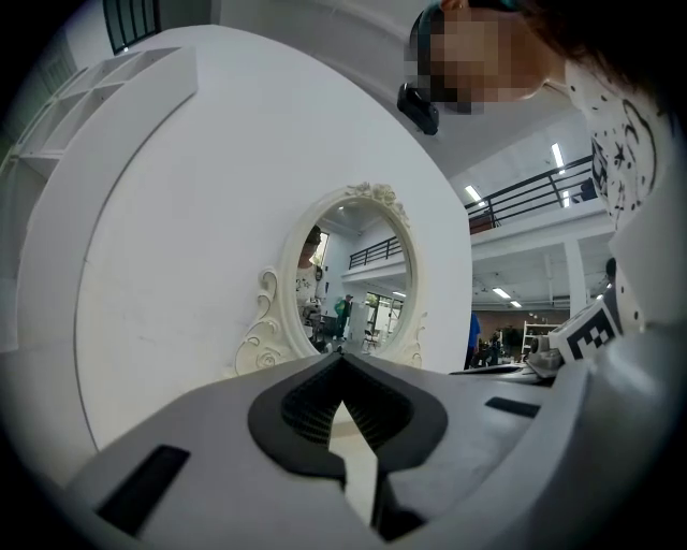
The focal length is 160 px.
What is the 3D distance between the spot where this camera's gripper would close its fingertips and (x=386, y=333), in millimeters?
515

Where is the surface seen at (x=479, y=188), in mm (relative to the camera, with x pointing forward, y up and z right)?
(3856, 2728, 4263)

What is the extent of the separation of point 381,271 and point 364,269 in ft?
0.246

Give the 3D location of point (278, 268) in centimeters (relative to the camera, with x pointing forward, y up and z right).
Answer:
(40.4, 1.9, -16.9)

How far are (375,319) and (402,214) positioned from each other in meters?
0.421

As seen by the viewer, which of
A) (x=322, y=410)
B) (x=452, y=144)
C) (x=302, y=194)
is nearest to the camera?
(x=322, y=410)

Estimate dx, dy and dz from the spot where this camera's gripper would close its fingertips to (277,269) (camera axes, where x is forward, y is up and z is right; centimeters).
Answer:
(29.4, 6.9, -18.0)

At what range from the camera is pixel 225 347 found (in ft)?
1.204

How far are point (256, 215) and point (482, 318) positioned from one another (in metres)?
7.336

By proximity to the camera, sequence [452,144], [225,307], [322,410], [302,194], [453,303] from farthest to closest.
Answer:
[452,144], [453,303], [302,194], [225,307], [322,410]

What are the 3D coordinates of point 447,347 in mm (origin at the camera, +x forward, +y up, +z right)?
(724, -379, 541)

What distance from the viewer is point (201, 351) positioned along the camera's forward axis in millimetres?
337

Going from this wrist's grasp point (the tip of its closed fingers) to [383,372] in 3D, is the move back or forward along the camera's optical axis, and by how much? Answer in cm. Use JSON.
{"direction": "back", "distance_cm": 3.5}

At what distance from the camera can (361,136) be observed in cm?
63.9

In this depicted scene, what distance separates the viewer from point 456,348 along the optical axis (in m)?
0.785

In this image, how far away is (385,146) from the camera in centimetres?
70.9

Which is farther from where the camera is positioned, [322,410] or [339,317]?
[339,317]

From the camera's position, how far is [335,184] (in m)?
0.542

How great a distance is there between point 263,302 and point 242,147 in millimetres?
536

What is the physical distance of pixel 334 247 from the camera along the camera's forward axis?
51.8cm

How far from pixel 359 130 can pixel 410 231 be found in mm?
569

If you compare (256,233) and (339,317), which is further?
(339,317)

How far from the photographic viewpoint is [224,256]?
38.9cm

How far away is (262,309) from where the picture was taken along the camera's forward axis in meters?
0.384

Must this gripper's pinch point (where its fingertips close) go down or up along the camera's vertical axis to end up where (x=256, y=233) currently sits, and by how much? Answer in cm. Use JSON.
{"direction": "up", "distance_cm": 17.3}

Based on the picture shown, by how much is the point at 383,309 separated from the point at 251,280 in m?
0.448
